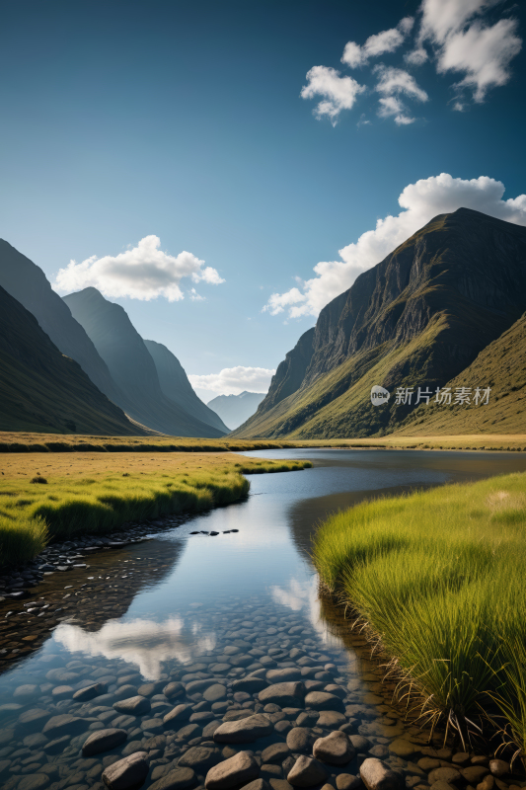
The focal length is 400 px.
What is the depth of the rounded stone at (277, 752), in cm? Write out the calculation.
Edges: (260, 757), (289, 748)
True size ≈ 41.0 cm
Size in the image = sqrt((289 - 260)^2 + (757 - 748)^2) = 30 px
Distance = focal length * true size / size in the image = 400 * 41.0 / 30 = 546.7 cm
